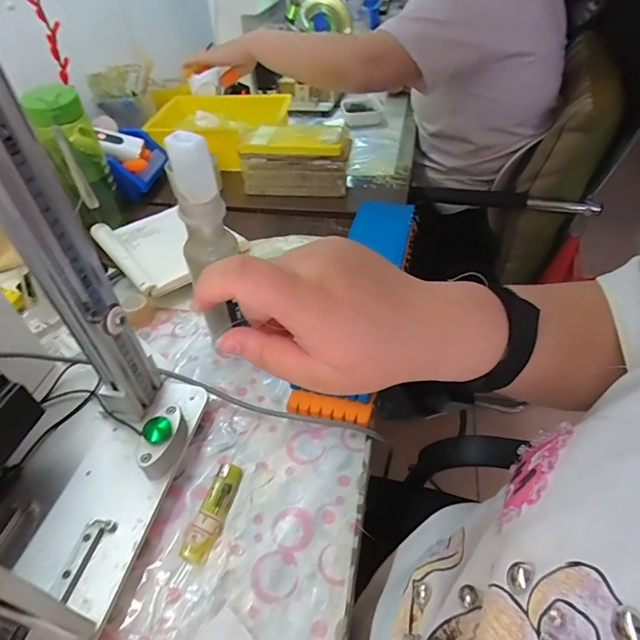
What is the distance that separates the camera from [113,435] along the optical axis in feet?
1.306

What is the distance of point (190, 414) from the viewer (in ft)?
1.347

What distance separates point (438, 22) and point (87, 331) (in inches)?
23.74

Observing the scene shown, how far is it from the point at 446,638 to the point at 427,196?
2.686 ft

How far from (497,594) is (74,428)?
14.42 inches

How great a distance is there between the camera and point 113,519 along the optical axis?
34.4 cm

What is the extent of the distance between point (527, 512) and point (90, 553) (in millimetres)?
302

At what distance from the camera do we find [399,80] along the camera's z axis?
0.629 metres

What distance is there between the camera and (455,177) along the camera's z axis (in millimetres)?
861

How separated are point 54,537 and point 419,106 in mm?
817

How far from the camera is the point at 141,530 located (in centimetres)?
33.9

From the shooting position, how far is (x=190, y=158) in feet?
1.127

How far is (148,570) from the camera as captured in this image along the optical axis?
33.7 centimetres

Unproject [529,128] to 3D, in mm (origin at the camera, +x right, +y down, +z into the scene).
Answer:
(373, -342, 771)

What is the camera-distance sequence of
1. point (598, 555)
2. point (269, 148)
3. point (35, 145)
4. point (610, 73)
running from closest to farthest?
point (598, 555)
point (35, 145)
point (269, 148)
point (610, 73)

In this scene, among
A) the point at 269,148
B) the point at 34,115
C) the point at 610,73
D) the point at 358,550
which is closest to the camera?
the point at 358,550

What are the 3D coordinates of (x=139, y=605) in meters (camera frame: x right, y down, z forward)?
(-0.130, 0.205, 0.319)

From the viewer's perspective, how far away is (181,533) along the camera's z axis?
0.356 meters

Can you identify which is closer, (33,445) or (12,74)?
(33,445)

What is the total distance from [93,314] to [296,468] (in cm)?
21.1

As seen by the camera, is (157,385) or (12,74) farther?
(12,74)

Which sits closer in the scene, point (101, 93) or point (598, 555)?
point (598, 555)

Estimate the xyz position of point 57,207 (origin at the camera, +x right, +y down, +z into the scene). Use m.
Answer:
(-0.168, -0.072, 0.281)
